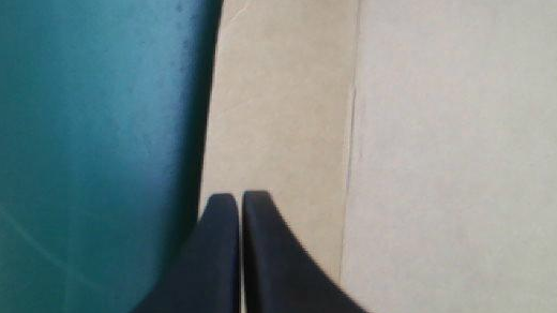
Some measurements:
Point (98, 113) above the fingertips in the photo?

yes

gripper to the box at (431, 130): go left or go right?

right

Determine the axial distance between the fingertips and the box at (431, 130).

approx. 193 millimeters

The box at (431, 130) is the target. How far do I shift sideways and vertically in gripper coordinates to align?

right: 120 millimeters; down: 64 millimeters

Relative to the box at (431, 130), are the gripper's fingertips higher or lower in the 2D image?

lower

